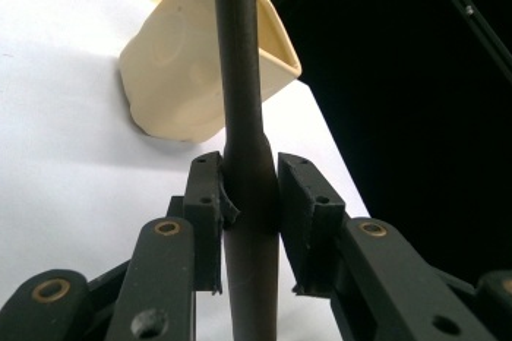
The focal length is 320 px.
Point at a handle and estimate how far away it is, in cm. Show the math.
Position in the image: (247, 176)
Opposite edges: (223, 176), (274, 174)
Span in pixels = √((274 - 223)² + (176 - 174)²) = 51 px
Physical span ≈ 1.5 cm
Distance = focal length · physical span / span in pixels = 320 · 1.5 / 51 = 9.4 cm
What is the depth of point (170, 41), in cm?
20.4
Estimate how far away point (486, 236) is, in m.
0.936
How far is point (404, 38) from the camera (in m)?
1.115
